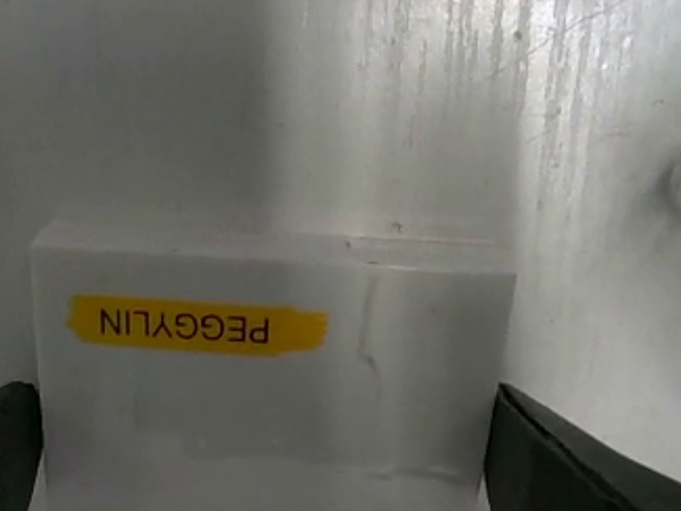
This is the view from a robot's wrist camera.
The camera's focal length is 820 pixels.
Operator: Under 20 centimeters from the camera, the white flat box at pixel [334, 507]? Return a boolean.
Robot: true
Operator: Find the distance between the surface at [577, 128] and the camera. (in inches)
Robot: I'd say 5.2 inches.
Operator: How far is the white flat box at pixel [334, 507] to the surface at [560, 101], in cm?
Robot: ~7.7 centimeters
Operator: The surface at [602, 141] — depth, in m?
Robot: About 0.133 meters.
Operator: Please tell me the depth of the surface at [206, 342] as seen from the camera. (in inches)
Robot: Looks like 5.1 inches.
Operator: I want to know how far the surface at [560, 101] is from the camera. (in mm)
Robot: Close to 131 millimeters.
